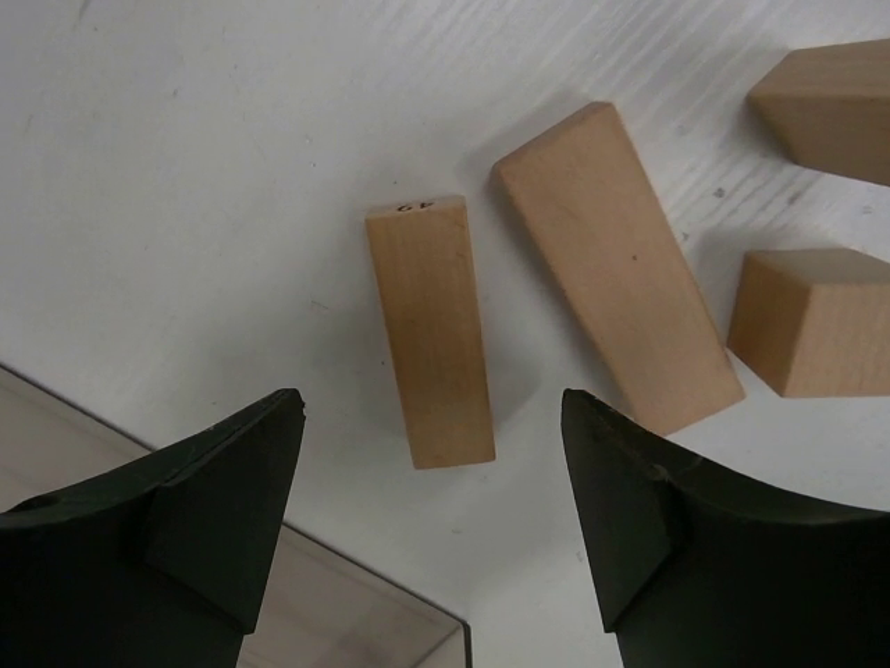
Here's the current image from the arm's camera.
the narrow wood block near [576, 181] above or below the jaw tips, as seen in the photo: Above
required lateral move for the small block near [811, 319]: Right
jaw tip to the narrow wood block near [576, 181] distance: 68 mm
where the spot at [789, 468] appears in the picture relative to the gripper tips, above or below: Below
